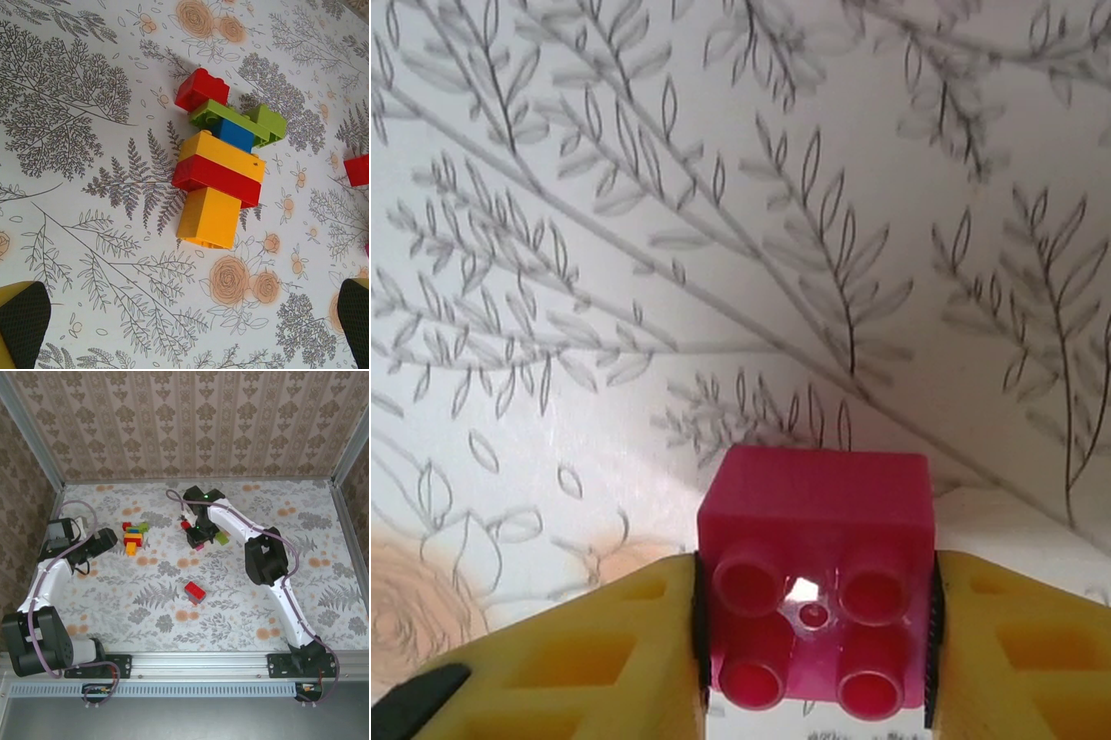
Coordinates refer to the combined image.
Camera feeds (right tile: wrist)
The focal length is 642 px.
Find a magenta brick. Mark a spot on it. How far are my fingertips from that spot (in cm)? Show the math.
Where the fingertips would meet: at (815, 590), depth ≈ 9.3 cm
Magenta brick: at (813, 512), depth ≈ 8.5 cm
Forward = object depth - fingertip depth = 8.5 - 9.3 = -0.8 cm
Right of the fingertips ≈ 0.0 cm
Down from the fingertips ≈ -1.4 cm
Straight-line distance = √(forward² + right² + down²) = √((-0.8)² + 0.0² + (-1.4)²) = 1.6 cm
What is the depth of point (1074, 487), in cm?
9.8
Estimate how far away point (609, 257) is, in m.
0.10
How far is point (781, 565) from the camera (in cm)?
8.4
